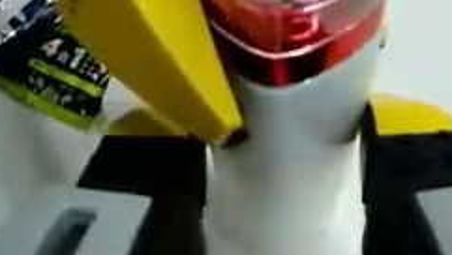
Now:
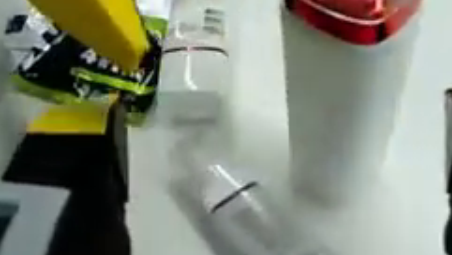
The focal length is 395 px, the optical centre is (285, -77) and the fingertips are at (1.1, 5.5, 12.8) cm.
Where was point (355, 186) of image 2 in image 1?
[293, 232]
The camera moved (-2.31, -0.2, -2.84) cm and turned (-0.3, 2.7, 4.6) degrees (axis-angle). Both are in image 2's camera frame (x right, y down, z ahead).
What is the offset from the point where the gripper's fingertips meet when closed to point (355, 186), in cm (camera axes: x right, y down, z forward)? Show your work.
In image 1: (293, 232)
Lens distortion: too large to triangulate
Estimated depth ≈ 15.2 cm
Right of the camera ≈ 3.2 cm
Down from the camera ≈ 12.2 cm
Offset = (right, down, depth) - fingertips = (3.2, 12.2, 15.2) - (1.1, 5.5, 12.8) = (2.1, 6.7, 2.4) cm
Would closing now pinch that exact spot? no
